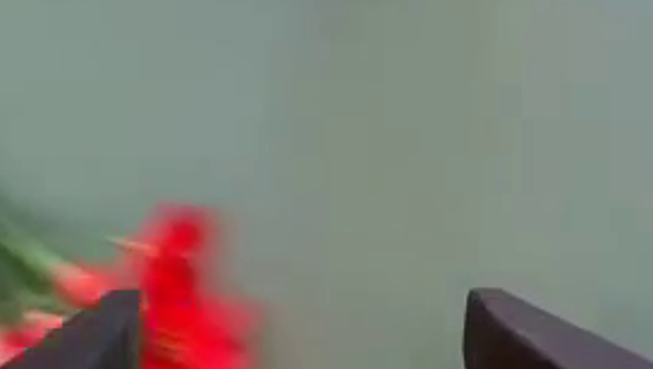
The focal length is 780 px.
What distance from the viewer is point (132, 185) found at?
24.6cm

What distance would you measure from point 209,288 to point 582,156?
10.9 cm

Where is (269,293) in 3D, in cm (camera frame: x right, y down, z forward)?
(-1.7, 3.1, 22.3)

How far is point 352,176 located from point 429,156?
0.072 feet

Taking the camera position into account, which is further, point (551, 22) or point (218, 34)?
point (218, 34)

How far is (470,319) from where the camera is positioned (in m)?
0.108

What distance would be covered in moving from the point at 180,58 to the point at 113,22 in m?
0.032

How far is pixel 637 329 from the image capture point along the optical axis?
0.191m

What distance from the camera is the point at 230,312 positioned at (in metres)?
0.225

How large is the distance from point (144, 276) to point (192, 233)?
1.9 cm

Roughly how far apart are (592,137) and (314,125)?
0.247 ft

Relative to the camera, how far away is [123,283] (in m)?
0.237

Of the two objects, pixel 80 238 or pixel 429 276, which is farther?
pixel 80 238

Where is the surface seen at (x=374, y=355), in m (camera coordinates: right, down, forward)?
(0.012, 0.046, 0.210)

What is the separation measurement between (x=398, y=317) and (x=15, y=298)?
0.124 m

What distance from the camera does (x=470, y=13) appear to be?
22.2 cm

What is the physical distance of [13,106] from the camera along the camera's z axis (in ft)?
0.888

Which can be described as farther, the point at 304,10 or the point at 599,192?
the point at 304,10

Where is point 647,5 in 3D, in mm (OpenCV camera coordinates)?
(81, -45, 207)

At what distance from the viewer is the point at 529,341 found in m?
0.089

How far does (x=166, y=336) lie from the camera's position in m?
0.210
